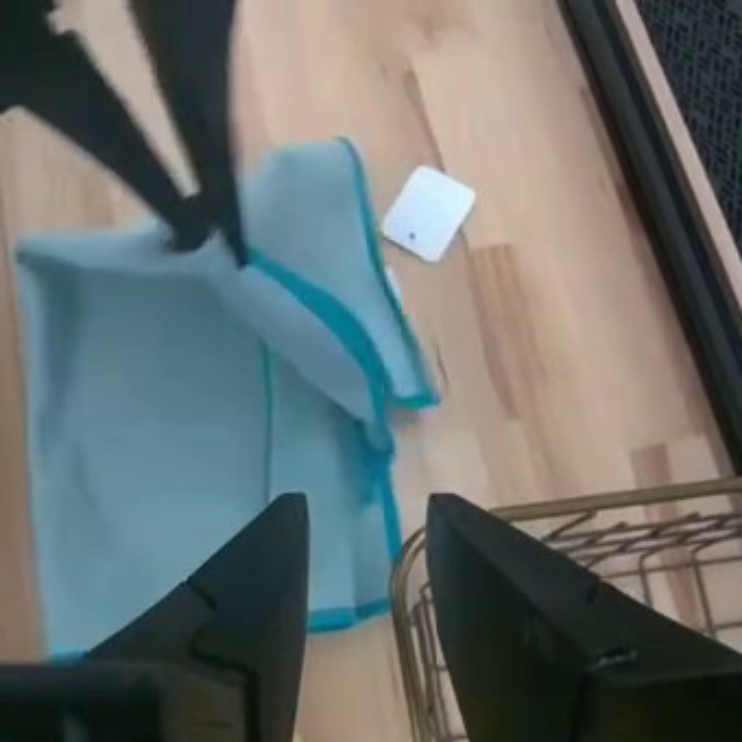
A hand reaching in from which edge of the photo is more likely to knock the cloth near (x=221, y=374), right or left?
Left
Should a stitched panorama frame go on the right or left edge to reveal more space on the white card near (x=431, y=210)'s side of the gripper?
Right
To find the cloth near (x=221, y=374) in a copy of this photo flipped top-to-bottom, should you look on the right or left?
Left
